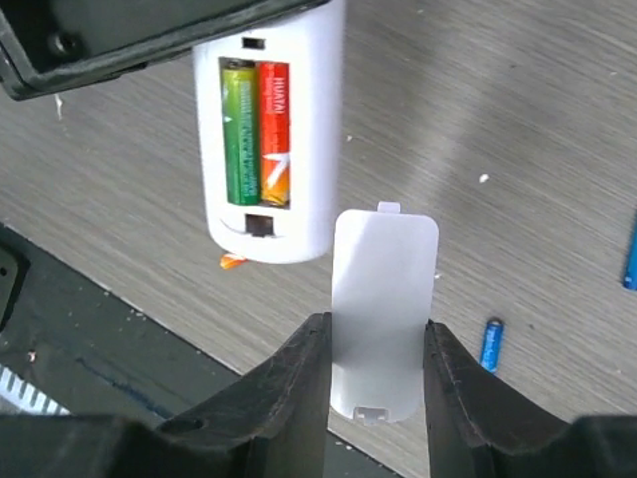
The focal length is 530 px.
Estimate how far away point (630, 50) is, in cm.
26.2
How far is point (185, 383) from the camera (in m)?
0.359
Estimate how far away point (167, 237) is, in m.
0.340
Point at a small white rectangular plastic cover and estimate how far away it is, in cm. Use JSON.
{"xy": [382, 284], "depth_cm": 13.8}
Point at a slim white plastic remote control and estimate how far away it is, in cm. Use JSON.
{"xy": [269, 146], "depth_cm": 15.7}
